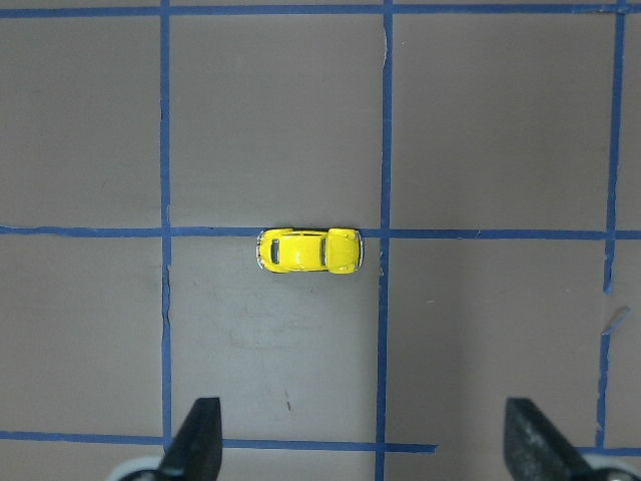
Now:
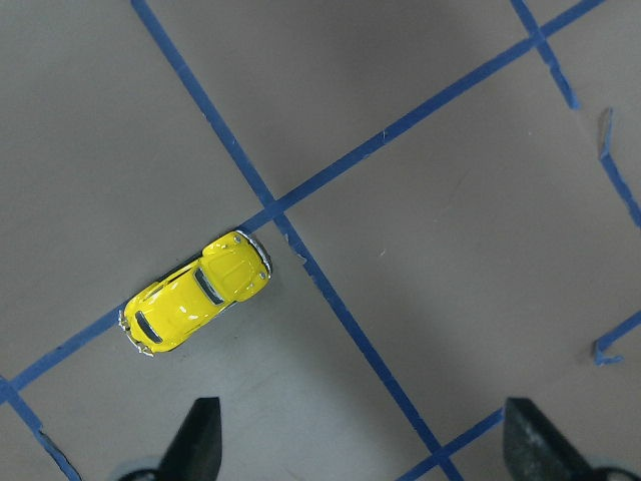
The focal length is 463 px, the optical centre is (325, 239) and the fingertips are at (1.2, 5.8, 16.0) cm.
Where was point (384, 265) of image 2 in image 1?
[426, 308]
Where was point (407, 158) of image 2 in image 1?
[481, 255]
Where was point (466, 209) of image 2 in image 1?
[497, 309]
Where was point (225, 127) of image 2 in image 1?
[389, 169]
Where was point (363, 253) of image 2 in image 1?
[418, 293]
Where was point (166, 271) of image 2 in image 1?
[301, 226]
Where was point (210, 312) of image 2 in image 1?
[313, 266]
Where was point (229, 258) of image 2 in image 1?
[344, 243]
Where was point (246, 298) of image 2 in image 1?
[335, 272]
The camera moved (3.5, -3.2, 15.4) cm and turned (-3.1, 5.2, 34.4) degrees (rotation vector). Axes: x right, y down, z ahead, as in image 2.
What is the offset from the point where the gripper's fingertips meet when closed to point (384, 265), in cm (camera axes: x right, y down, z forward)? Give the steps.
Match in image 1: (426, 308)
Lens distortion: small
Without the rotation = (426, 308) rotated by (3.1, -5.2, -34.4) degrees = (398, 228)
Parallax in y = 228 - 265 = -37 px
Pixels from centre = 228 - 239 = -11 px
Depth = (focal length * move down - pixels from centre * move ahead) / parallax = (463 * (-3.2) - (-11) * 15.4) / (-37) = (-1481.6 - (-169.4)) / (-37) = -1312.2 / (-37) = 35.5 cm
Right of the camera = (x - centre x) * depth / focal length = (384 - 325) * 35.5 / 463 = 4.5 cm
Down from the camera = (y - centre y) * depth / focal length = (265 - 239) * 35.5 / 463 = 2.0 cm
From the fingertips = (right, down, depth) - fingertips = (4.5, 2.0, 35.5) - (1.2, 5.8, 16.0) = (3.3, -3.8, 19.5) cm
Between the fingers? no
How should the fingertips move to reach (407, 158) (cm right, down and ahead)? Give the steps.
Match in image 1: (481, 255)
Lens distortion: small
Without the rotation = (481, 255) rotated by (3.1, -5.2, -34.4) degrees = (414, 154)
Parallax in x = 414 - 407 = 7 px, too small to triangulate
Depth ~ 33.6 cm
Right of the camera = (x - centre x) * depth / focal length = (407 - 325) * 33.6 / 463 = 6.0 cm
Down from the camera = (y - centre y) * depth / focal length = (158 - 239) * 33.6 / 463 = -5.9 cm
From the fingertips = (right, down, depth) - fingertips = (6.0, -5.9, 33.6) - (1.2, 5.8, 16.0) = (4.8, -11.7, 17.6) cm
Between the fingers? no
